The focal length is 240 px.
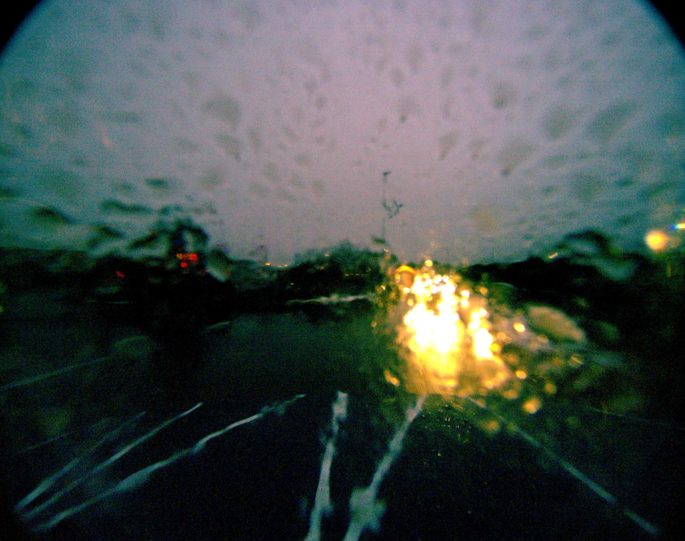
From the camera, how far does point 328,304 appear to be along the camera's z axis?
12989mm

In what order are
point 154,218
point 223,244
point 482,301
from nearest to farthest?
point 482,301 < point 223,244 < point 154,218

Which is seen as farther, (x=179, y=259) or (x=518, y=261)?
(x=518, y=261)

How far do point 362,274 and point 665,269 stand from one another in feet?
77.3

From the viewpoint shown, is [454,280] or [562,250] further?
[562,250]

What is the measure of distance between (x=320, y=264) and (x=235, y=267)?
58.2 metres

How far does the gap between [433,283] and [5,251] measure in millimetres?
90468

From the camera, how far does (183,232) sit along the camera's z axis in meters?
14.0

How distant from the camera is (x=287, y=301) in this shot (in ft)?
43.6

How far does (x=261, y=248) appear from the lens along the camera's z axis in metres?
38.6

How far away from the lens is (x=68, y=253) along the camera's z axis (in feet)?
221

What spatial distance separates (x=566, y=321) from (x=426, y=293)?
8.52m

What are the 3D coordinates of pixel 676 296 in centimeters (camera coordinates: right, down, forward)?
(330, 23, 239)

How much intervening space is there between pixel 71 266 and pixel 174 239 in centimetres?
8241

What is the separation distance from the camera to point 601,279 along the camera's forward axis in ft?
23.6

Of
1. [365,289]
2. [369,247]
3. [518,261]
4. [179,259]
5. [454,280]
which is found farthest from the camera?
[369,247]

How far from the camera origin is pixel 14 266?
181ft

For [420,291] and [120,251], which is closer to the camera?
[420,291]

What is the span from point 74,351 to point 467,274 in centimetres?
4273

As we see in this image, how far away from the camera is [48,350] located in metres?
5.76

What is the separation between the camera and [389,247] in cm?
1817

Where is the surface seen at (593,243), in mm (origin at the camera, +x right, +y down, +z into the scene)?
(63739, -7639, 61418)

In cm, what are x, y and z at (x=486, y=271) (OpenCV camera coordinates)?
(2122, -17, 3586)
